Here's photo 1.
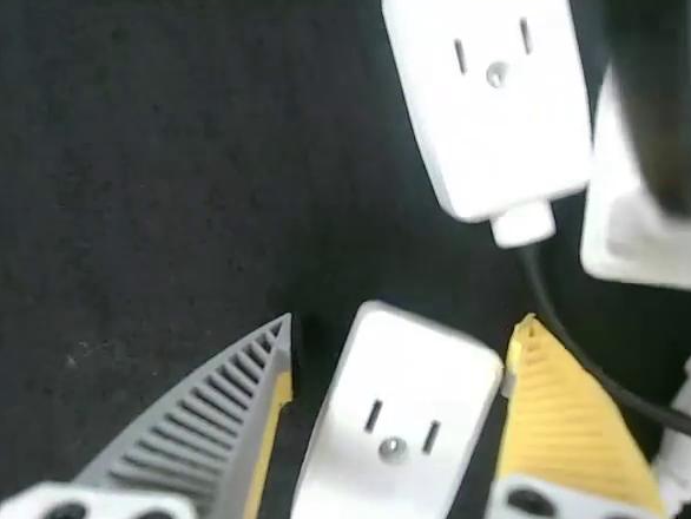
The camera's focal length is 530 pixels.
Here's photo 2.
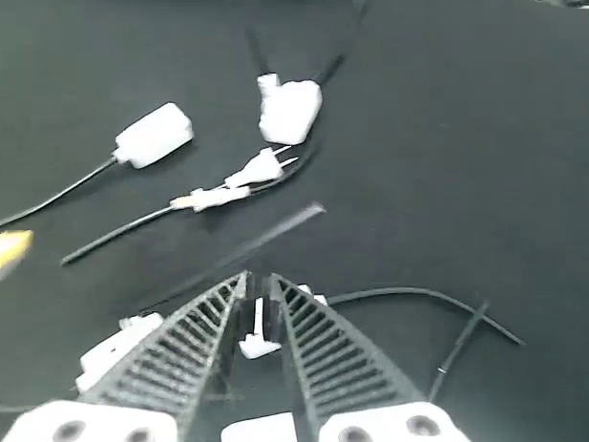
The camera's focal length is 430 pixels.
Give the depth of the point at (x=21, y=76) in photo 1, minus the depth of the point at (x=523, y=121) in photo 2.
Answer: -207 millimetres.
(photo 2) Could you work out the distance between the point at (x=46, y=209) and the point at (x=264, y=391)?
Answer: Roughly 210 millimetres.
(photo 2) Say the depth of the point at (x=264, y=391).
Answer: Roughly 258 millimetres.
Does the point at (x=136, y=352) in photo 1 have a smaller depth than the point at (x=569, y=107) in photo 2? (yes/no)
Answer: Yes.
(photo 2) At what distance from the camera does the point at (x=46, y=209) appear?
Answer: Roughly 322 millimetres.
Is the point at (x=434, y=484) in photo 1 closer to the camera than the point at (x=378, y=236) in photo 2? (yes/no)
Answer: Yes.
